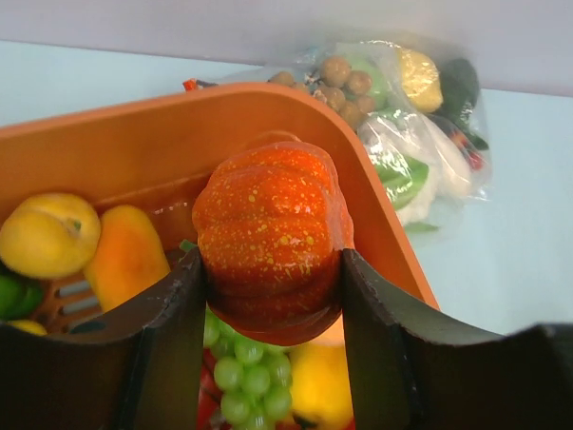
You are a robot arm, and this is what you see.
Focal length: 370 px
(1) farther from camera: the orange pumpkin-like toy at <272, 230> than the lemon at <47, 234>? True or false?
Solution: false
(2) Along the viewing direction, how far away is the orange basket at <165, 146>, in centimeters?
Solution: ~28 centimeters
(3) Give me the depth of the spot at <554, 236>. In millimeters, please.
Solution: ~470 millimeters
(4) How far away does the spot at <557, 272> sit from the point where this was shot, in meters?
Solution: ~0.45 meters
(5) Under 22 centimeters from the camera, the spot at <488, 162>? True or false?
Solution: false
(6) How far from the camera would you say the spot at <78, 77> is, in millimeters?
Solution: ~415 millimeters
